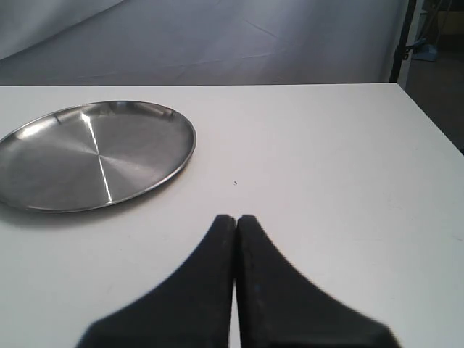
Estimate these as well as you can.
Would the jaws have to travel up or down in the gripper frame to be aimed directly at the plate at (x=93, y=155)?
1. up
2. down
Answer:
2. down
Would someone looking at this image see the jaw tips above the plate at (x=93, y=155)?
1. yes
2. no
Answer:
2. no
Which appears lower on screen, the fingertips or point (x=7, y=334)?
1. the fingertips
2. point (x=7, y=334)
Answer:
2. point (x=7, y=334)
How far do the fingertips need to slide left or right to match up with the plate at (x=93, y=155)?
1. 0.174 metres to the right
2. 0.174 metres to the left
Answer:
2. 0.174 metres to the left
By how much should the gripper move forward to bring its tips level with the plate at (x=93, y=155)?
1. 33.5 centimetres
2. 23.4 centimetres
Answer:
1. 33.5 centimetres
